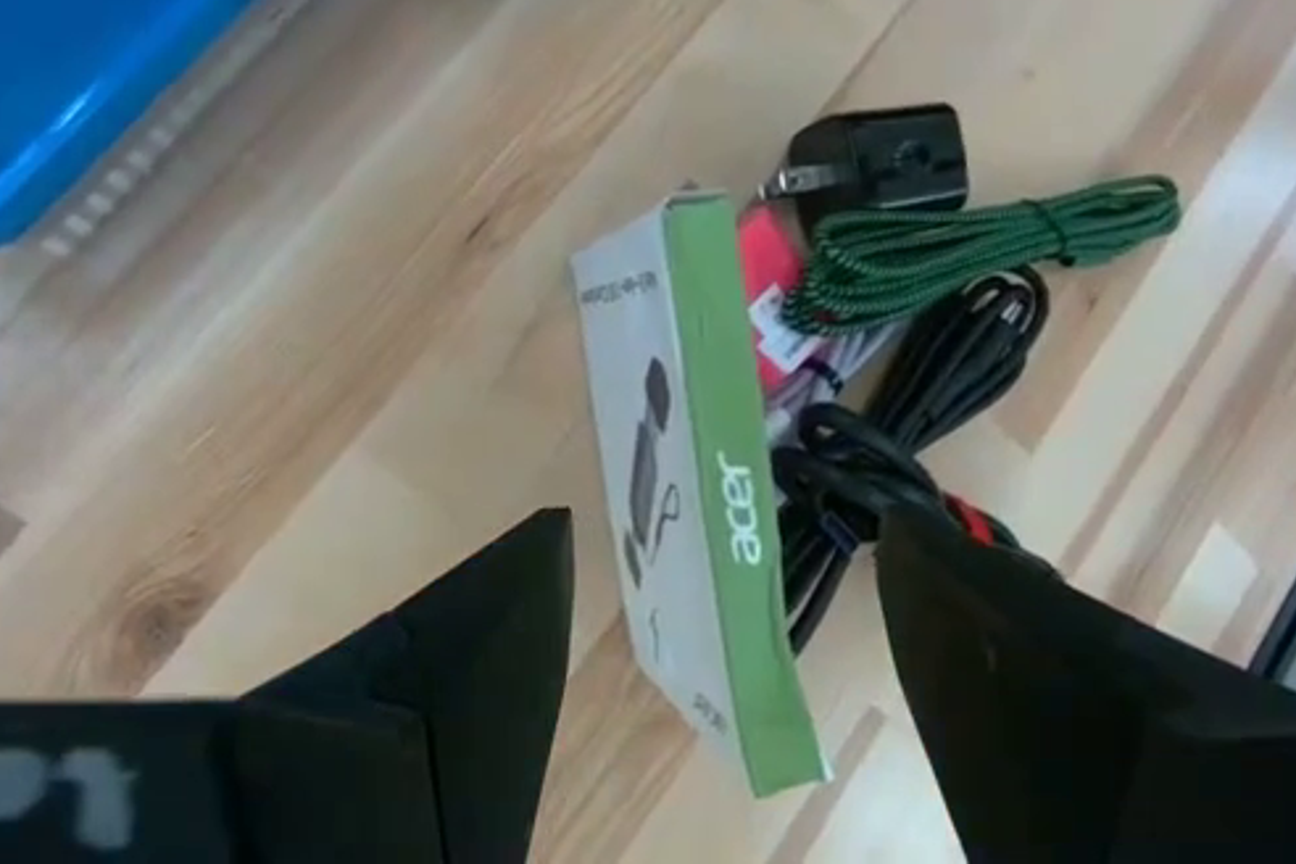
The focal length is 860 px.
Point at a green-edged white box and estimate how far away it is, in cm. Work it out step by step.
Pixel: (659, 280)
Edges: (646, 218), (738, 758)
Size in pixels = sqrt((738 - 646)^2 + (758 - 218)^2) = 548 px
Actual size ≈ 10.7 cm
Depth = focal length * actual size / size in pixels = 860 * 10.7 / 548 = 16.8 cm
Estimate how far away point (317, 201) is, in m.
0.214
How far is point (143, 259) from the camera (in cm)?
20.1
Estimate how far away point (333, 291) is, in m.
0.216
